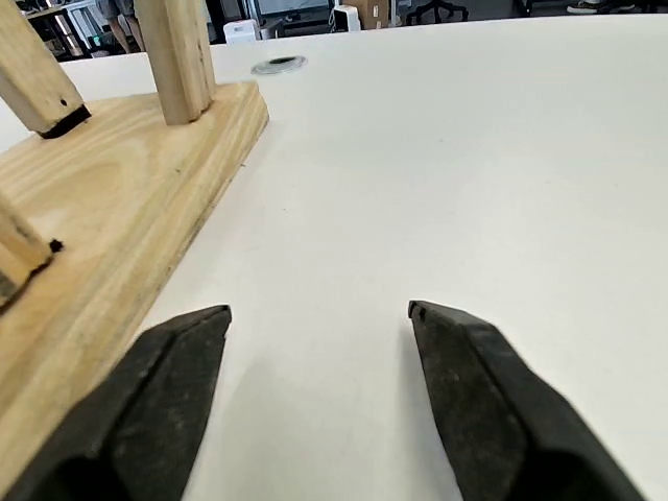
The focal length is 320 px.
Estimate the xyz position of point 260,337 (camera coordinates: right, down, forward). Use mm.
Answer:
(-25, 23, 115)

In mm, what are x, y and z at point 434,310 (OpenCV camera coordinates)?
(28, 9, 86)

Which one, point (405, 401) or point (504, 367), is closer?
point (504, 367)

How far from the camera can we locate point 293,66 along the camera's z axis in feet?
1.099

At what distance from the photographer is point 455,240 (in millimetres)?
135

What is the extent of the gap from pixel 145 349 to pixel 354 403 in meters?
0.059

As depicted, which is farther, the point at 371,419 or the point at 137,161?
the point at 137,161

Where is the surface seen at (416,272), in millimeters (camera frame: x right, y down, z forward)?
(35, -1, 126)

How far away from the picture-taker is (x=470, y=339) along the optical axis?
6.8cm

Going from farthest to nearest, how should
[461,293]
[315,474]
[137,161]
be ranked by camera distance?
[137,161]
[461,293]
[315,474]

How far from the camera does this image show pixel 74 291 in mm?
106

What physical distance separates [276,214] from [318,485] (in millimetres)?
122

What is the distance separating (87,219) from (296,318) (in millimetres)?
102

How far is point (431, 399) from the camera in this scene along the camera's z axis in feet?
0.288

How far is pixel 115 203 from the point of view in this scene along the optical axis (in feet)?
0.467

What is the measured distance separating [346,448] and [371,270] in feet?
0.216

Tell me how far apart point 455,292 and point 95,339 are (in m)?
0.129

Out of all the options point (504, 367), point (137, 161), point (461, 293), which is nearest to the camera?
point (504, 367)

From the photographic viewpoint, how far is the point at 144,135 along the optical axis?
0.631 feet

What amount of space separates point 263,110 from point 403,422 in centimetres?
23.0

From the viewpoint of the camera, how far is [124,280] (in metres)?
0.122

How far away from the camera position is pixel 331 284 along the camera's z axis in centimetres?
12.7
